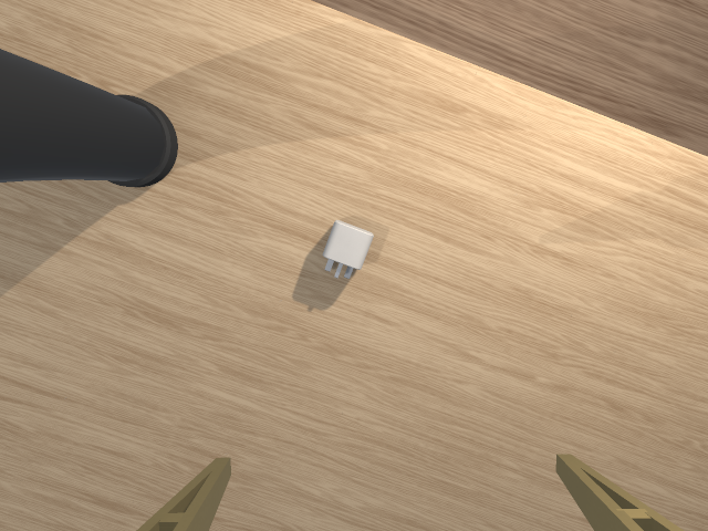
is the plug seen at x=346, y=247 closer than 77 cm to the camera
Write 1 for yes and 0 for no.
1
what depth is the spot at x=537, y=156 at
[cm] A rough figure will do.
Maybe 43 cm.
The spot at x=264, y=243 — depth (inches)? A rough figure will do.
Estimated at 18 in.
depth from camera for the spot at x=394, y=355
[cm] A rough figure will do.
It's roughly 47 cm from the lens.
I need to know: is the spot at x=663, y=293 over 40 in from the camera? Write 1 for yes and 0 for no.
0
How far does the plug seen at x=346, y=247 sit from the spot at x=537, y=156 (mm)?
Estimated: 221 mm.
